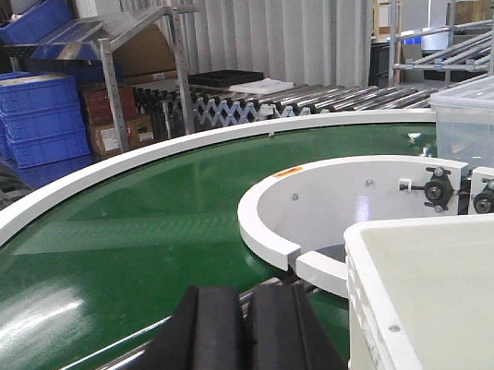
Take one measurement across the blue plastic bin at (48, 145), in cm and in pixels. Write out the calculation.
True size ~ 15.6 cm
Edges: (47, 137), (50, 161)
Size in the image = sqrt((50 - 47)**2 + (161 - 137)**2) = 24 px
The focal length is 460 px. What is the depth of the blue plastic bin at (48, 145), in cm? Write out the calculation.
Depth = focal length * true size / size in the image = 460 * 15.6 / 24 = 299.0 cm
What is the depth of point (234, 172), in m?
1.299
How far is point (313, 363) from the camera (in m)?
0.088
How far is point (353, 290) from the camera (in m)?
0.383
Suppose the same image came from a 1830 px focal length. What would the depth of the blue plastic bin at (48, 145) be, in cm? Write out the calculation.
Depth = focal length * true size / size in the image = 1830 * 15.6 / 24 = 1189.5 cm
